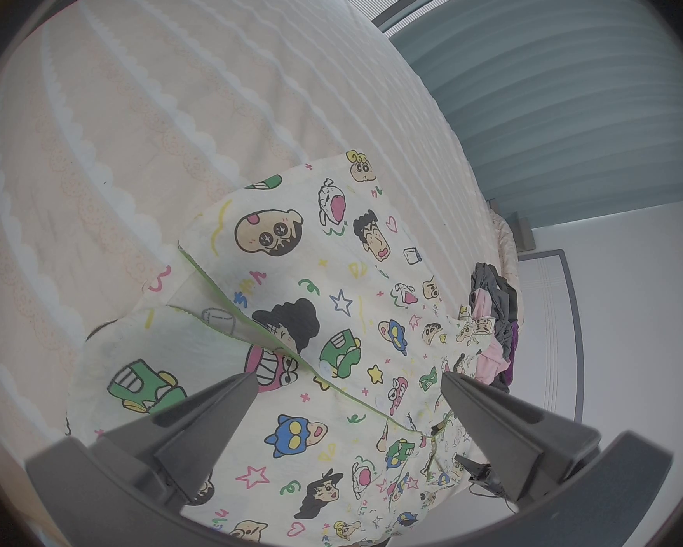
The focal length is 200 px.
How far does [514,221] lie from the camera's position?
1311mm

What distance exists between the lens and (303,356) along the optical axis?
0.503 feet

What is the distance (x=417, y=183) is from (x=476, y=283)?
34.7 centimetres

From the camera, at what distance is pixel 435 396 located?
0.279 metres

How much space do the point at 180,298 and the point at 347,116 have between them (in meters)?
0.308

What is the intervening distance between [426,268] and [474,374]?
1.219 feet

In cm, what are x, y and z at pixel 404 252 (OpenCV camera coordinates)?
(8.7, -3.0, 27.3)

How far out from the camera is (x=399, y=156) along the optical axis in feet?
1.111

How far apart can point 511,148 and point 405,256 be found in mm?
1458

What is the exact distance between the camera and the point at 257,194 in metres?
0.150

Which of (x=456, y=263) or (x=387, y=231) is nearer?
(x=387, y=231)

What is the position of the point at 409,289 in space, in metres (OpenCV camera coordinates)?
(0.092, 0.021, 0.264)

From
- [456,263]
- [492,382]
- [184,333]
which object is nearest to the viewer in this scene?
[184,333]

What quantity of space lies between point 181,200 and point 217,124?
0.080m

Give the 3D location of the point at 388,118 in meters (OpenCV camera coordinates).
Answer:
(0.092, -0.313, 0.343)

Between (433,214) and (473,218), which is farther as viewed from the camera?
(473,218)

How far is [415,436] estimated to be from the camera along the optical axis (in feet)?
0.788

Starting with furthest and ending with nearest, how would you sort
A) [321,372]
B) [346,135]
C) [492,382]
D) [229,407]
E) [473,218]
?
1. [473,218]
2. [492,382]
3. [346,135]
4. [321,372]
5. [229,407]

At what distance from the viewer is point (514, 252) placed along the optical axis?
104.8cm

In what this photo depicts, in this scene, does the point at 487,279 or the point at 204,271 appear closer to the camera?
the point at 204,271

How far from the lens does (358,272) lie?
0.206 m

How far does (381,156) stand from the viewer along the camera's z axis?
29.3 centimetres

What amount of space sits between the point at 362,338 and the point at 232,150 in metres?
0.211
